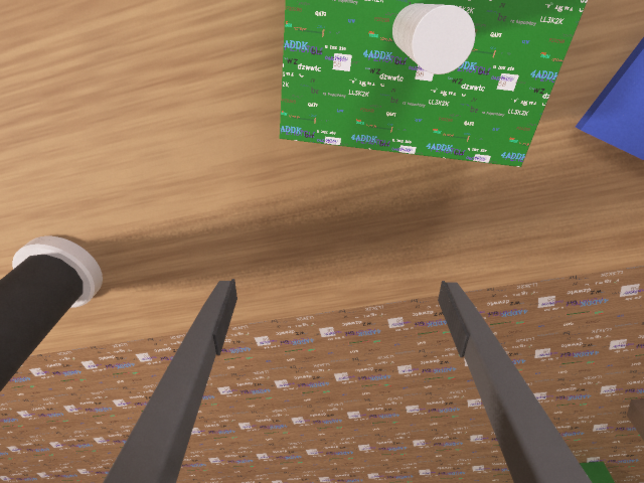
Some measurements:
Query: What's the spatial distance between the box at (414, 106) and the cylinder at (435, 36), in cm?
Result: 9.3
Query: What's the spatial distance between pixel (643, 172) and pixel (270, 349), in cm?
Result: 138.3
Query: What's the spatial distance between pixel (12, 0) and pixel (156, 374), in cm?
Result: 162.6
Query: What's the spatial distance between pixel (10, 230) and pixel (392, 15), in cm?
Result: 45.2
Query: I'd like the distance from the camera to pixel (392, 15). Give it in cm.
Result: 22.6
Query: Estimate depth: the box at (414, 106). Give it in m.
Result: 0.252
